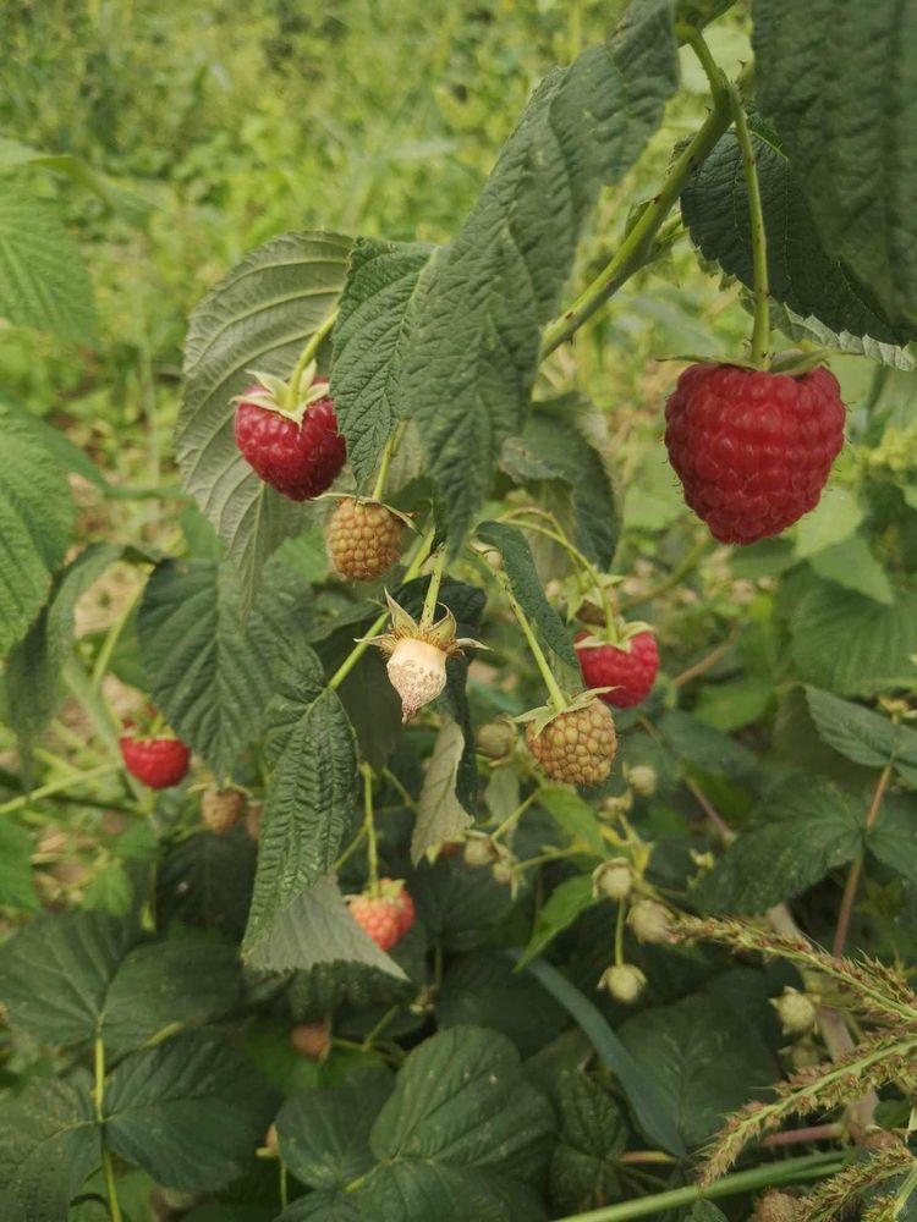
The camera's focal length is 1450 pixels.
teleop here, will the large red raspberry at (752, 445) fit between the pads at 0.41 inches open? no
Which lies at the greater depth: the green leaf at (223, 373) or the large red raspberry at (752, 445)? The green leaf.
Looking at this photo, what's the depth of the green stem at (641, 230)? 18 centimetres, roughly.
